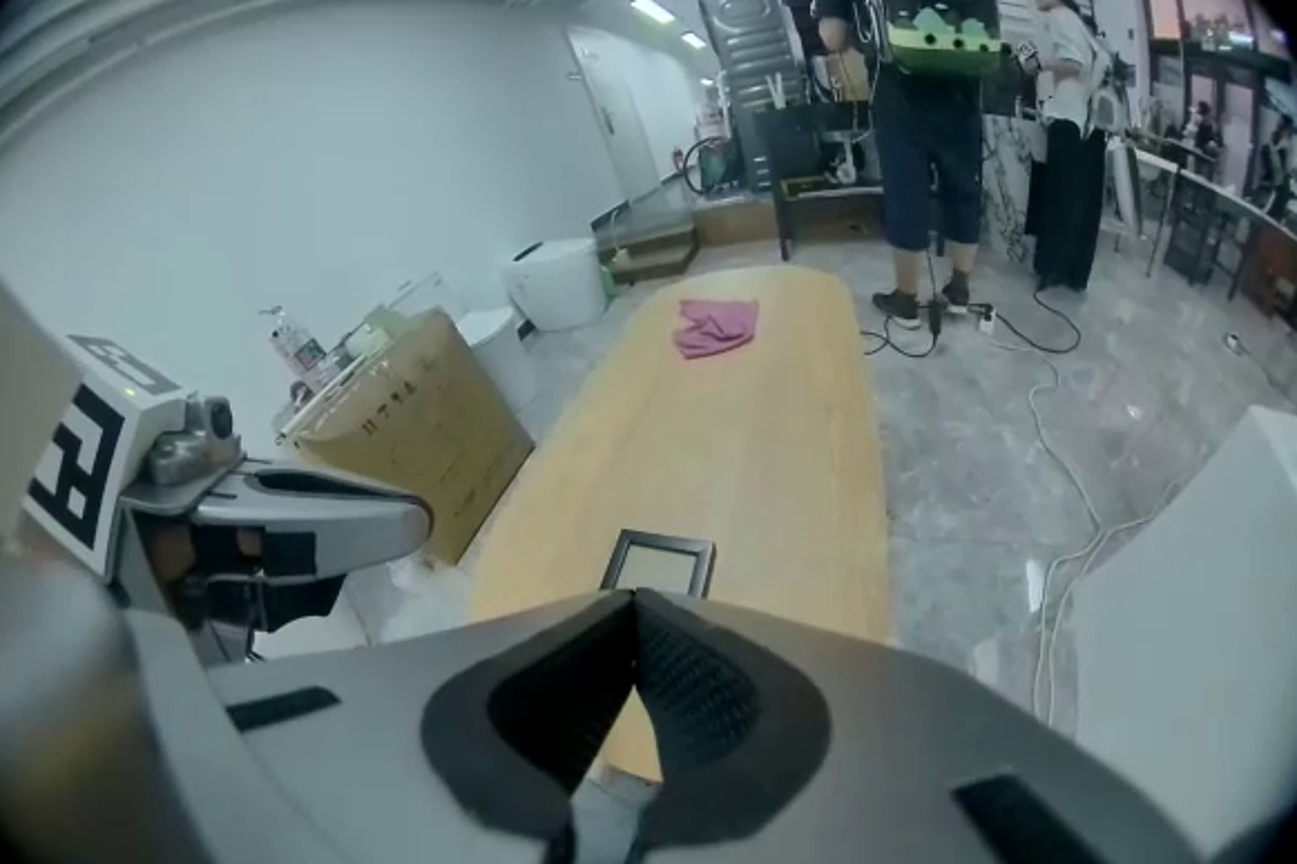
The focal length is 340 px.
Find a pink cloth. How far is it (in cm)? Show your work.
Location: (717, 327)
Opposite edges: (682, 328), (753, 331)
Apparent size = sqrt((753 - 682)^2 + (331 - 328)^2) = 71 px
Physical size: about 13.6 cm
Distance = focal length * physical size / apparent size = 340 * 13.6 / 71 = 65.1 cm
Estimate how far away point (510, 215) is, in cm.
198.1
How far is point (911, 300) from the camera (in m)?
1.12
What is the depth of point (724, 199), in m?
2.21
